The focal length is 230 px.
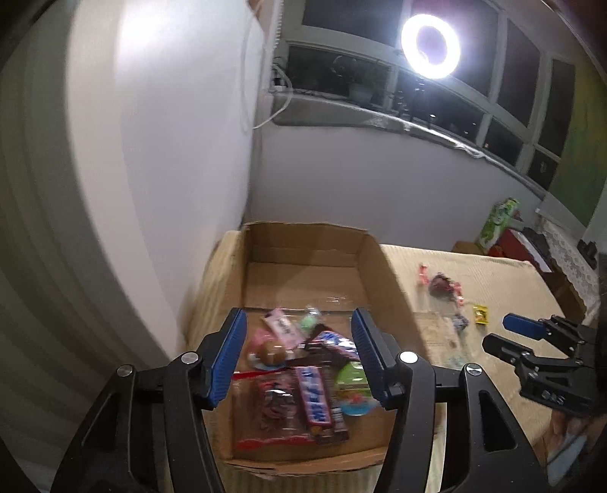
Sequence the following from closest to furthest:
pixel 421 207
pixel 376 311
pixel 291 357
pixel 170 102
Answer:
pixel 170 102 < pixel 291 357 < pixel 376 311 < pixel 421 207

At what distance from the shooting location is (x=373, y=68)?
1027 mm

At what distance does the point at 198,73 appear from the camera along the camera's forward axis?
0.157 metres

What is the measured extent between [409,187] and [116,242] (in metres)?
0.873

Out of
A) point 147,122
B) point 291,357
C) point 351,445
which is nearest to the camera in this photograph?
point 147,122

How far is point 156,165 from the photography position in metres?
0.132

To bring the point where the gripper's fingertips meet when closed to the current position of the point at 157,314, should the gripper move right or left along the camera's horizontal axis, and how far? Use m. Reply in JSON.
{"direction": "left", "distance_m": 0.100}

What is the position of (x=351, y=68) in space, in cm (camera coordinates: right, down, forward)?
(30.5, -108.5, 103.5)

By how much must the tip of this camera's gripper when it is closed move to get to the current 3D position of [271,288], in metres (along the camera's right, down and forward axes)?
(-0.032, 0.008, 0.144)

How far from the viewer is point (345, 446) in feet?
0.480

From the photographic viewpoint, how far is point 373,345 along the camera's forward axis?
0.270 ft

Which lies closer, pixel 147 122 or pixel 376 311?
pixel 147 122

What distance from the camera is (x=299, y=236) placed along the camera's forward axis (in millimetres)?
294

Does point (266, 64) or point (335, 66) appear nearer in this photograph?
point (266, 64)

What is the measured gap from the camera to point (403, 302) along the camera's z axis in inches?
8.49

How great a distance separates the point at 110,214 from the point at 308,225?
0.230 m

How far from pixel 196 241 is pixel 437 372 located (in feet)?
0.839

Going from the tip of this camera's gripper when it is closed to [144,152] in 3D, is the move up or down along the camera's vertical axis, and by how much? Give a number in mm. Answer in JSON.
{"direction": "up", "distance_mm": 97}

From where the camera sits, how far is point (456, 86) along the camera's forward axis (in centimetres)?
102.8

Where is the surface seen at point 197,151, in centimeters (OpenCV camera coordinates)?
(-10.7, -10.6, 21.2)

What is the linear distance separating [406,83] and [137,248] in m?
1.632

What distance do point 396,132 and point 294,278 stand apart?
62.6cm

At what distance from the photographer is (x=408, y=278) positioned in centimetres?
32.8

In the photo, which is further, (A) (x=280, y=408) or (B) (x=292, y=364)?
(B) (x=292, y=364)

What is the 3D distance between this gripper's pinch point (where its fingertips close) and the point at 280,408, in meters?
0.080

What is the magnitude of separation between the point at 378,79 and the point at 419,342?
1.493 m

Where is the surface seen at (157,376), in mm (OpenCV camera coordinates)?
(-52, 45, 65)
